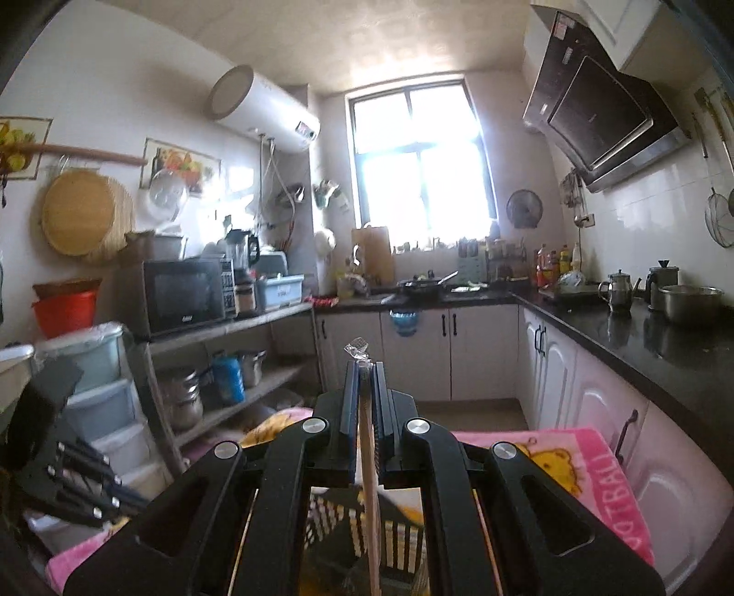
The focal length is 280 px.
(1) Distance from camera: which is greater, the wooden chopstick seen at [369, 481] or the basket seen at [349, 527]?
Solution: The basket
(2) is point [298, 180] nearer to camera compared to the microwave seen at [183, 292]
Solution: No
(3) distance from camera to point [194, 389]?
Solution: 875 mm
(4) What distance separates point [413, 258] from the camera?
Solution: 2146 mm
(5) Using depth, how far is the microwave seen at [183, 292] from the wooden chopstick seen at [369, 481]?
Solution: 1048 mm
(6) Estimate the distance from the camera to point [386, 330].
Solution: 1675 mm
